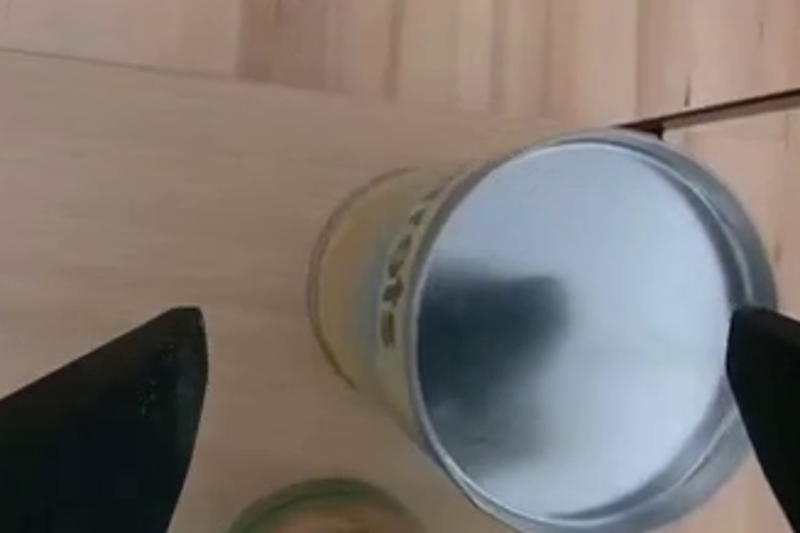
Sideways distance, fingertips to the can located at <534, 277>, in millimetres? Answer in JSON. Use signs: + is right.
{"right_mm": 11}
